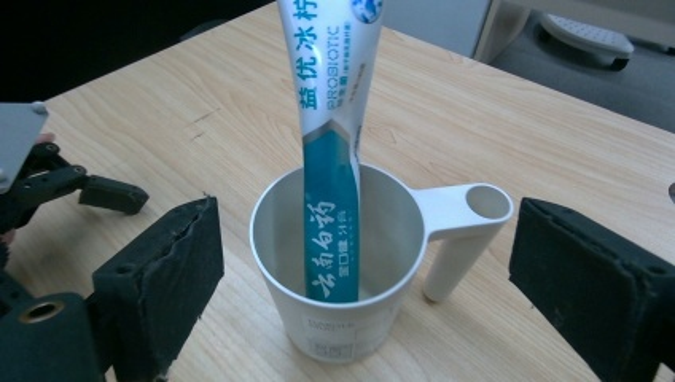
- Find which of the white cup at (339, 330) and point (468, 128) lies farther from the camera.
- Point (468, 128)
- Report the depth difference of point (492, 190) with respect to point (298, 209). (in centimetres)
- Approx. -2.5 cm
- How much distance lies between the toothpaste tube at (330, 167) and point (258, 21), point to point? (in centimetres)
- Approx. 42.4 cm
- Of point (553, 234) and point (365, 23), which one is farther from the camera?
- Point (365, 23)
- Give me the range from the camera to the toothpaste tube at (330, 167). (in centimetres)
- Approx. 13.8 cm
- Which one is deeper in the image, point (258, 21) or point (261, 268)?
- Point (258, 21)
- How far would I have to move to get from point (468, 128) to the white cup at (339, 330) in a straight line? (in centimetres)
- Approx. 26.1 cm
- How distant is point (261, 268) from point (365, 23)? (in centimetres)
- Approx. 9.9 cm
